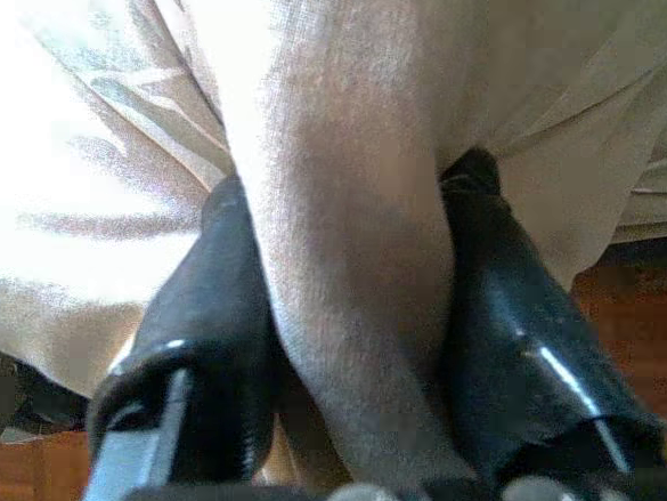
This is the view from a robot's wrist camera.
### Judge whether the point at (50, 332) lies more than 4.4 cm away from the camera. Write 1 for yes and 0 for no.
1

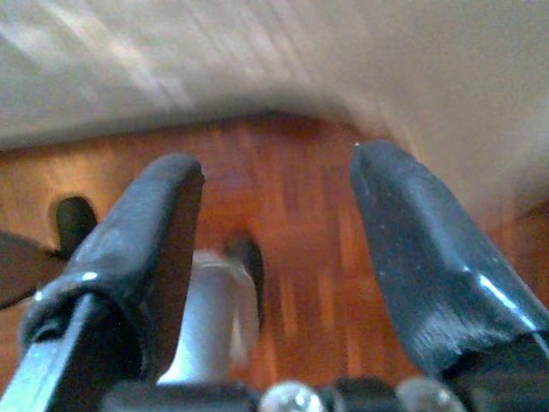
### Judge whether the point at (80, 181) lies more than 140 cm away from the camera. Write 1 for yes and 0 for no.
0

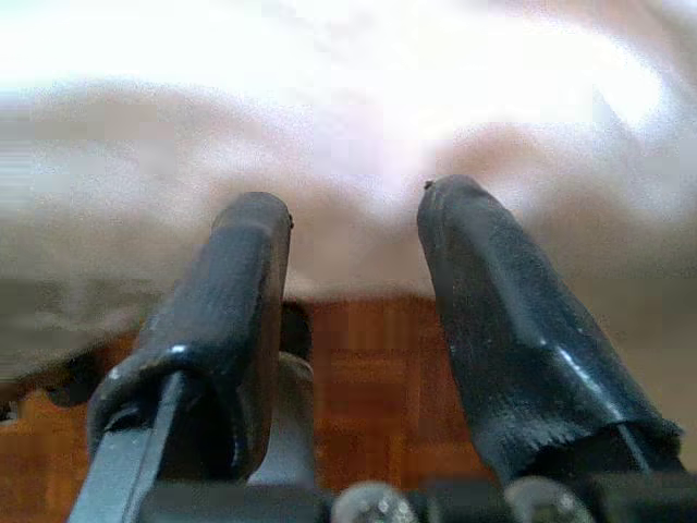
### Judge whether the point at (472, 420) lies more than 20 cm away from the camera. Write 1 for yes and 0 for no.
0

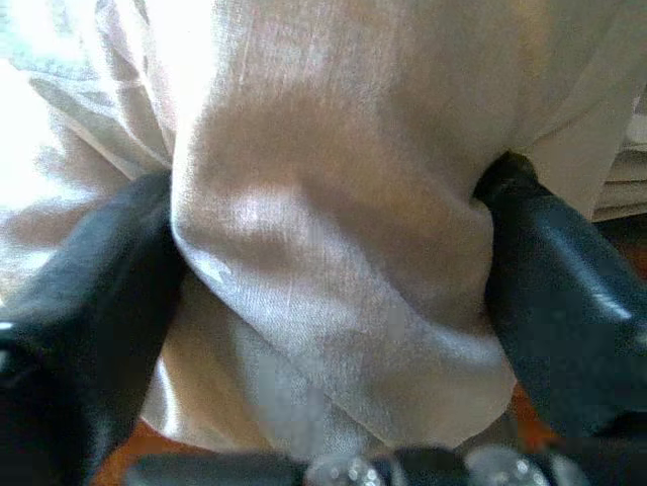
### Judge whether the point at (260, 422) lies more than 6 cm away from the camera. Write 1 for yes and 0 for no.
1

